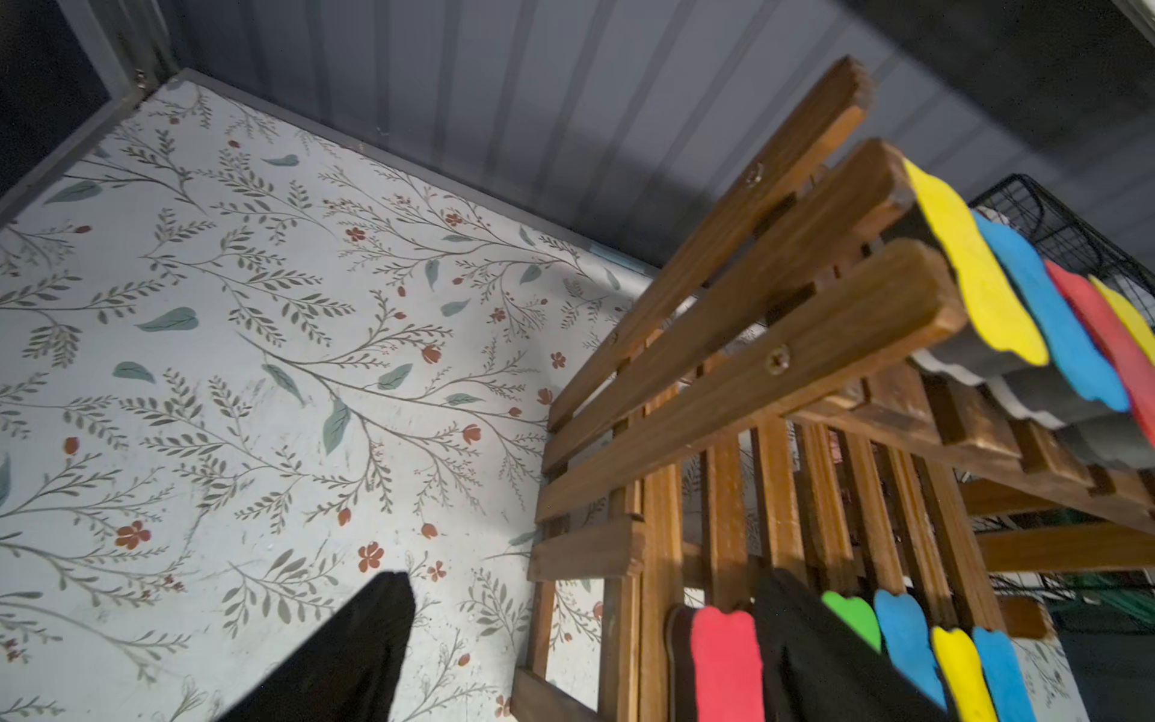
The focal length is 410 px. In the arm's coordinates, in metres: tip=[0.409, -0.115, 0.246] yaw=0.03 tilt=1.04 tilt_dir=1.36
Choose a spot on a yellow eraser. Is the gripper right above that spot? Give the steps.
Yellow eraser: at (1000, 319)
Where the gripper would land: (454, 606)
Error right in the picture ≈ 0.101 m
Error up in the picture ≈ 0.059 m
Picture right, in the arm's axes = (cos(yaw), sin(yaw)) = (cos(0.03), sin(0.03)) = (1.000, 0.030)
Picture up, in the arm's axes = (-sin(yaw), cos(yaw)) = (-0.030, 1.000)
Move = error right * picture right + error up * picture up = 0.101 * (1.000, 0.030) + 0.059 * (-0.030, 1.000) = (0.099, 0.062) m
Target = tip + move = (0.409, -0.115) + (0.099, 0.062) = (0.508, -0.053) m
Length of the move = sqrt(0.099^2 + 0.062^2) = 0.117 m
Lined up (within 0.02 m)? 0.117 >= 0.02, so no
